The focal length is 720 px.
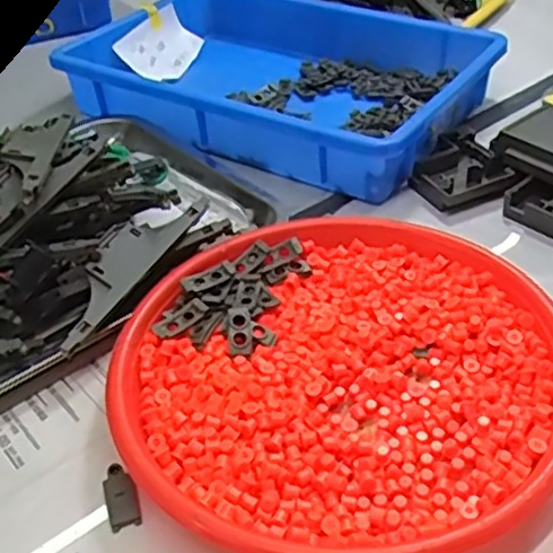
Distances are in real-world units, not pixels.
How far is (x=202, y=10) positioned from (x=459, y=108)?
348 mm

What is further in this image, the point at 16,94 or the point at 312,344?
the point at 16,94

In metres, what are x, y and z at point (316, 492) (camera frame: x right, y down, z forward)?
(0.020, 0.106, 0.348)

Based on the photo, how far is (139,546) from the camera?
348 mm

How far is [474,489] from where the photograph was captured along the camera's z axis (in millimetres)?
348

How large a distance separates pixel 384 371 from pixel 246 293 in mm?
106

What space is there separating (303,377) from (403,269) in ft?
0.386

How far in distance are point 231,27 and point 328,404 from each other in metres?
0.570

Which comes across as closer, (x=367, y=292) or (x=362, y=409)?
(x=362, y=409)

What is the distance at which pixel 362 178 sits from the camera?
0.557m

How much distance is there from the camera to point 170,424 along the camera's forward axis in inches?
14.92

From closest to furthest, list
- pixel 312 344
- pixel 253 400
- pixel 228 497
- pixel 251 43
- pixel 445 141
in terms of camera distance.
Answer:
pixel 228 497 < pixel 253 400 < pixel 312 344 < pixel 445 141 < pixel 251 43

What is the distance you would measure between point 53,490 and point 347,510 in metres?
0.155

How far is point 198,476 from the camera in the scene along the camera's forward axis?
0.350 metres

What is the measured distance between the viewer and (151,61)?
762 mm

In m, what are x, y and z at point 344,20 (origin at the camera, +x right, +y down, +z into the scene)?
(0.071, -0.267, 0.754)

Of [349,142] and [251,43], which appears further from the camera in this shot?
[251,43]

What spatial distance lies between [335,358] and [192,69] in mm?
497

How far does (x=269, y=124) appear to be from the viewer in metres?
0.571

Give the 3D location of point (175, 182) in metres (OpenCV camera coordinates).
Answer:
(-0.084, -0.079, 0.606)

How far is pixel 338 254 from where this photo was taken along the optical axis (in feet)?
1.611

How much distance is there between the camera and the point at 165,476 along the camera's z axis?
34.7cm

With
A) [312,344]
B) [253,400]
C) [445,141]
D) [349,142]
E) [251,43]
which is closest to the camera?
[253,400]
